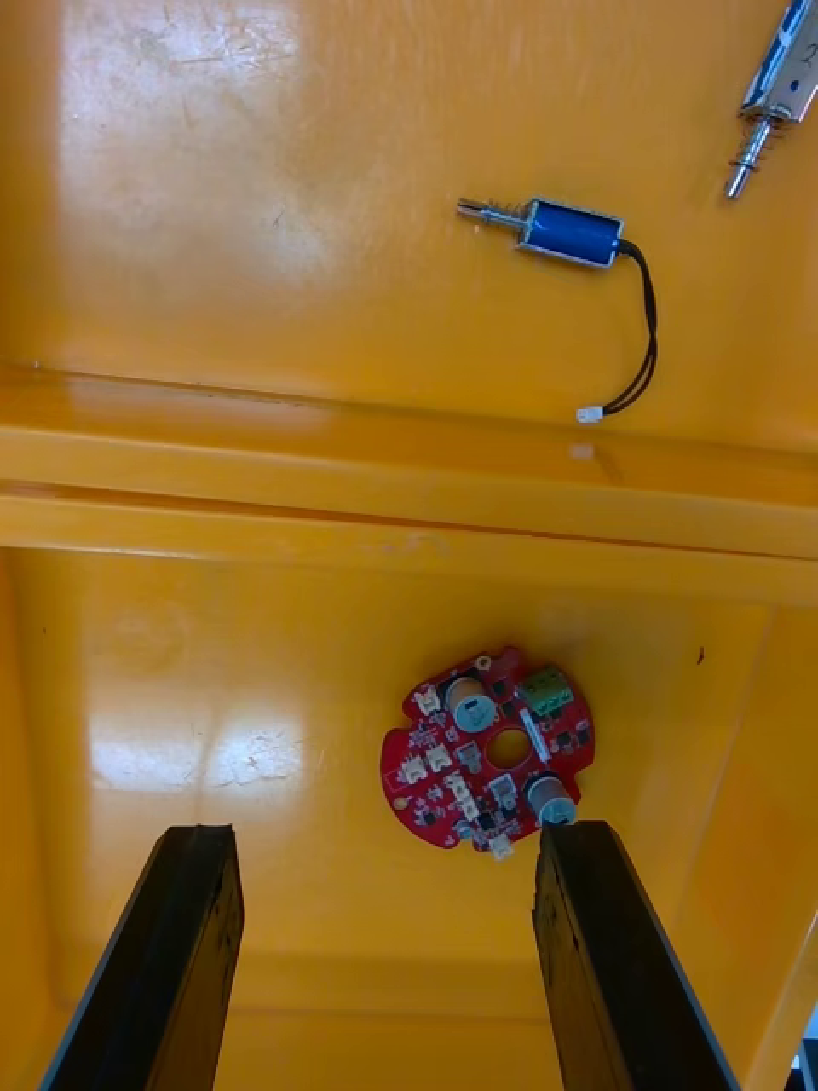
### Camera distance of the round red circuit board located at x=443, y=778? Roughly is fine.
0.27 m

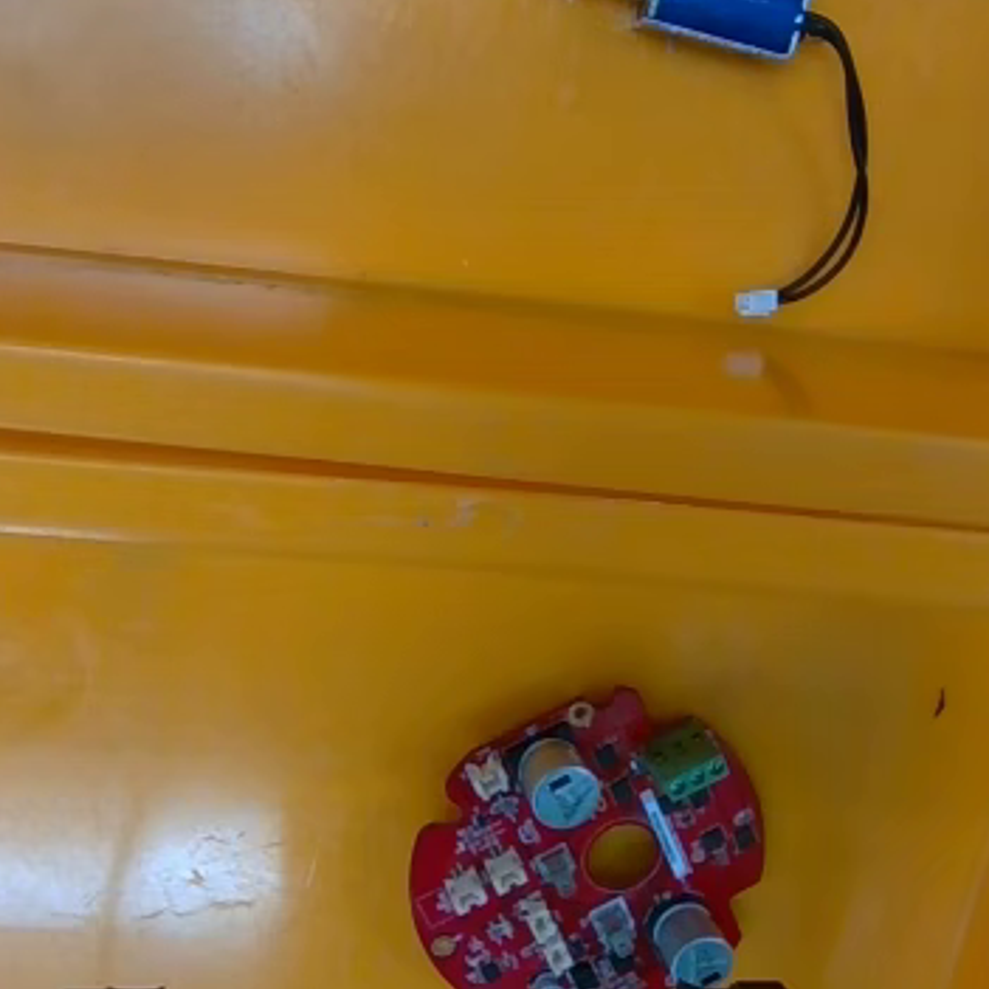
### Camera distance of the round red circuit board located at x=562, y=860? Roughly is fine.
0.27 m

